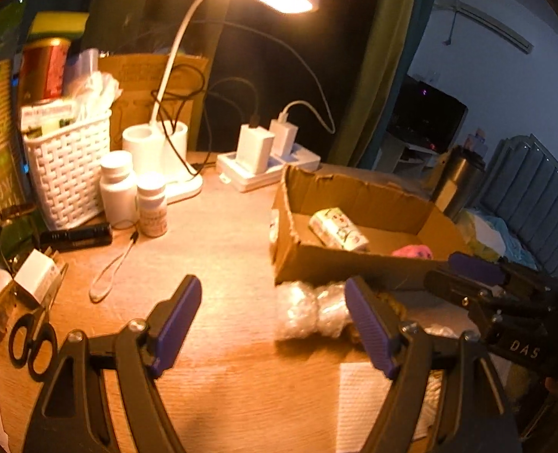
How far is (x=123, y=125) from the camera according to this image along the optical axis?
0.805ft

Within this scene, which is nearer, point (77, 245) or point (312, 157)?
point (77, 245)

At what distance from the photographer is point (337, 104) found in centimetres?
85.5

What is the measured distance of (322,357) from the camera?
17.7 centimetres

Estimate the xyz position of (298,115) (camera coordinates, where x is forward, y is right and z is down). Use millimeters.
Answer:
(851, 81, -440)

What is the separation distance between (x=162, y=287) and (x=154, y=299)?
0.015 meters

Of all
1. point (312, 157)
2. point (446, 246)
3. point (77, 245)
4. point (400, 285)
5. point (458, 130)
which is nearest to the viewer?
point (77, 245)

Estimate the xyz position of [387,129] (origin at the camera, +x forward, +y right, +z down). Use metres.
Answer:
(1.119, 0.609, -0.534)

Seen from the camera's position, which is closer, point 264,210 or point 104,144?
point 104,144

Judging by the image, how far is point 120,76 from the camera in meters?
0.191

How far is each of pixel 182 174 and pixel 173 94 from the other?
11.7 centimetres

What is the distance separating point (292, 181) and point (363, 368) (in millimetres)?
220

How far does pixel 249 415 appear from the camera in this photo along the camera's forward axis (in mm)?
126

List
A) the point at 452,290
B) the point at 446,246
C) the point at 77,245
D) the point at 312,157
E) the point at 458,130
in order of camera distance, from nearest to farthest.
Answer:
the point at 452,290 < the point at 77,245 < the point at 446,246 < the point at 312,157 < the point at 458,130

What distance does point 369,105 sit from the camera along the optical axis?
810 millimetres

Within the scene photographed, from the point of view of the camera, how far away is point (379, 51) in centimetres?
65.2

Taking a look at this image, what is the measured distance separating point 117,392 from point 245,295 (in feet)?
0.468

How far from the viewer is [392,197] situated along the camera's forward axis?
30.4 centimetres

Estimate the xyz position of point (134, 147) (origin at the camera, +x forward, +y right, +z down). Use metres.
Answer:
(0.229, -0.172, -0.094)

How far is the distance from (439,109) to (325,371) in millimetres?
1924

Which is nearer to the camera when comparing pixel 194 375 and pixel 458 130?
pixel 194 375

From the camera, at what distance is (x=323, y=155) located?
1.032 meters

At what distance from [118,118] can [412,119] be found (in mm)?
1914
